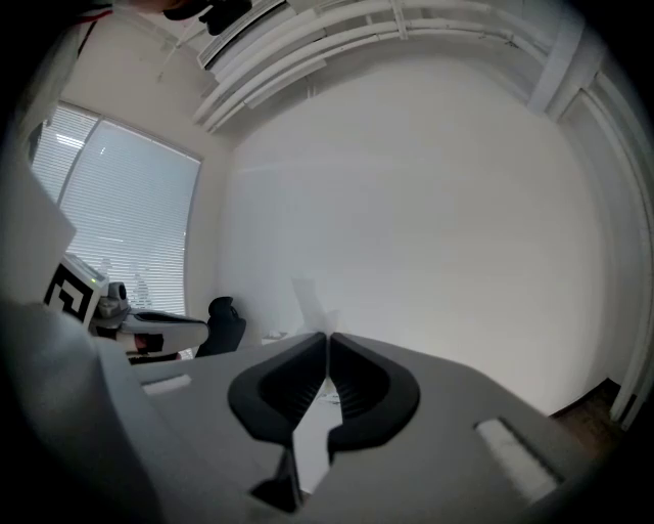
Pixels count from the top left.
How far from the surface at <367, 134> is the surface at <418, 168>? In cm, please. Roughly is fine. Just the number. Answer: 36
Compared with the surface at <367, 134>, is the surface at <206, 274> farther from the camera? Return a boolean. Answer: true
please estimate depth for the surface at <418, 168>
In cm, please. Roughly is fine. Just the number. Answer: 61
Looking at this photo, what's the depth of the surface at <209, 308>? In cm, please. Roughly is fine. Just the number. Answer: 97
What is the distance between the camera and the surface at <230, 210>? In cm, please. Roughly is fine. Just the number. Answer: 119
